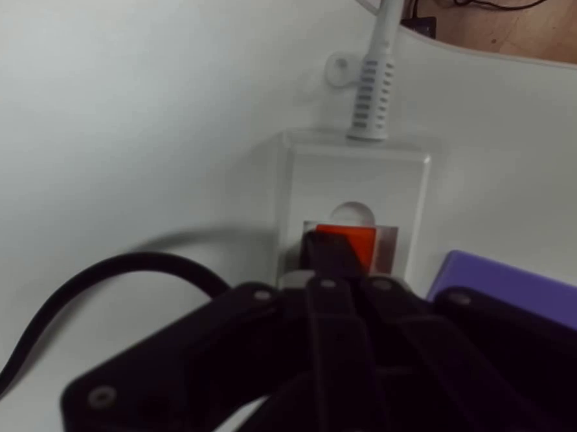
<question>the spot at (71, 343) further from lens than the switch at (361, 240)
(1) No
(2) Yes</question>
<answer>(2)</answer>
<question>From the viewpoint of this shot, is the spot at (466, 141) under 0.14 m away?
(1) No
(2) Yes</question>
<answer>(1)</answer>
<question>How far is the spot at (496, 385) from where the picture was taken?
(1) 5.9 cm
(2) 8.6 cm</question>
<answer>(2)</answer>
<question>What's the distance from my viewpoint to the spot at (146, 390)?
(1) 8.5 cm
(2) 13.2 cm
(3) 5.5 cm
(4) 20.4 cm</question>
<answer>(1)</answer>
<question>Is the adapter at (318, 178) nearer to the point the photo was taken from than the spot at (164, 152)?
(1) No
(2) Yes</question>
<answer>(2)</answer>
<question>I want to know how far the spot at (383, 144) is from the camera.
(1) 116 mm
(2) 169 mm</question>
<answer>(2)</answer>
